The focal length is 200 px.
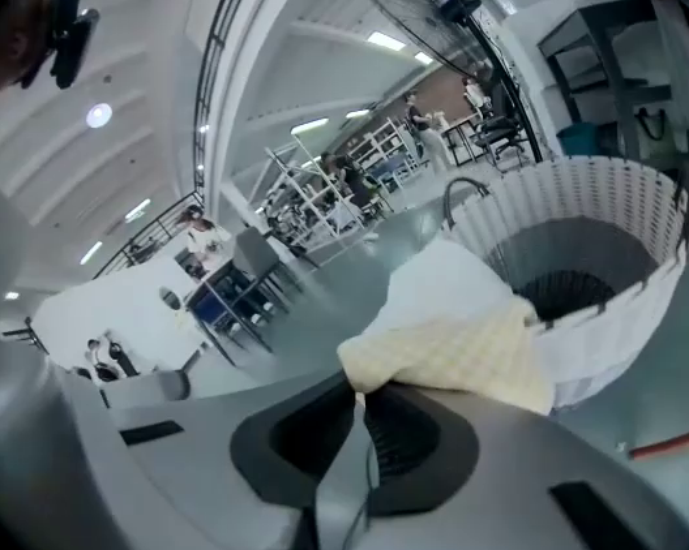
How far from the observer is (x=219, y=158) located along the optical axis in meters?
3.101

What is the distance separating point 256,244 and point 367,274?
0.998 metres

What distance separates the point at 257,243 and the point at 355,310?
3.579 ft

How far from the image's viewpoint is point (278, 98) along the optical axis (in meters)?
2.773

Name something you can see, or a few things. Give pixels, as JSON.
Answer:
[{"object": "garment", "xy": [461, 334]}, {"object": "basket", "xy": [625, 257]}]

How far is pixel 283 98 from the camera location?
2858 mm

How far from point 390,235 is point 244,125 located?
2.949 m

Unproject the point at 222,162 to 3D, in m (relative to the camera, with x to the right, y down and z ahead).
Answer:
(-2.353, -2.104, 3.149)

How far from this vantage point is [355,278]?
1522 mm

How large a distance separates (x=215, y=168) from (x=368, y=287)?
422.8cm

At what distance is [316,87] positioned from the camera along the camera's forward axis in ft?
9.995

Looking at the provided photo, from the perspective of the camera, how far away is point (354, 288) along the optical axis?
139.3cm

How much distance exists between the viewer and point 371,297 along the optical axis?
1.147 m

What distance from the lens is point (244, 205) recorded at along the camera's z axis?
406.4 centimetres

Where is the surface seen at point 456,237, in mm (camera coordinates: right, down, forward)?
(212, -71, 337)
